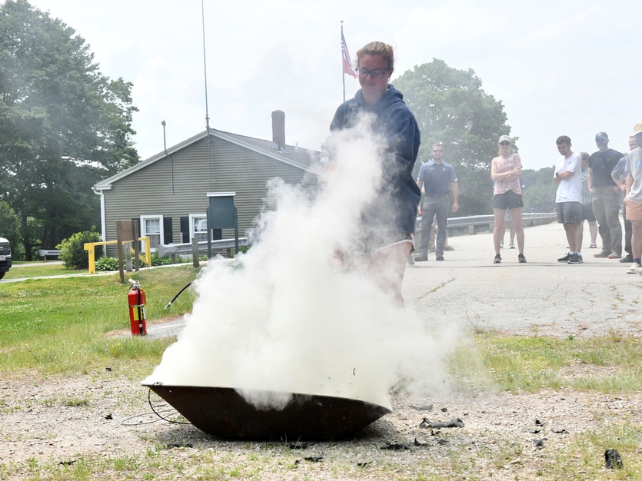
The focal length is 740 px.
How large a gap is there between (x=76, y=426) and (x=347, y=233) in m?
1.99

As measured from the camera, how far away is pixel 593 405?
428 cm

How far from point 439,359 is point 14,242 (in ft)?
137

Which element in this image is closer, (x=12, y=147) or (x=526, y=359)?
(x=526, y=359)

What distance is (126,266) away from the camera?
67.8 ft

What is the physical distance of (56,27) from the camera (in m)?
50.9

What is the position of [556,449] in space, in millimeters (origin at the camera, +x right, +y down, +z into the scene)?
(1091, 973, 3461)

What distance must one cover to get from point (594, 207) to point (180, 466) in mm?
12365

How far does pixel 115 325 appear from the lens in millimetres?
9500

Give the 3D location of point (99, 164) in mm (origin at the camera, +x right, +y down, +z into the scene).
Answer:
(-15531, -5366, 51494)

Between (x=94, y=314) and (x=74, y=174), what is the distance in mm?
40403

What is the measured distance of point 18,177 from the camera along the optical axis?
4973 cm

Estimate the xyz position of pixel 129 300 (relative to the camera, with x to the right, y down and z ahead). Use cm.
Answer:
(-216, 68, 830)

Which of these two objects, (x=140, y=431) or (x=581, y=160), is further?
(x=581, y=160)

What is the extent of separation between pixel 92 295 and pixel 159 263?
35.7ft

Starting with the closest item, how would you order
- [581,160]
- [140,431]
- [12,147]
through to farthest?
1. [140,431]
2. [581,160]
3. [12,147]

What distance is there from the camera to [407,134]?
4.64 m

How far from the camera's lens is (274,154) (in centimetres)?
2633

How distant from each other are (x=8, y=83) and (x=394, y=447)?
50.1m

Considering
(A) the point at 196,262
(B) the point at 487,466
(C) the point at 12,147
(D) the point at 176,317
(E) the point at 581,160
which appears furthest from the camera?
(C) the point at 12,147

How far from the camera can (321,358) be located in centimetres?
401

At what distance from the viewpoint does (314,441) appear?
12.7 feet

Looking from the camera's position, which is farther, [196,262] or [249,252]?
[196,262]
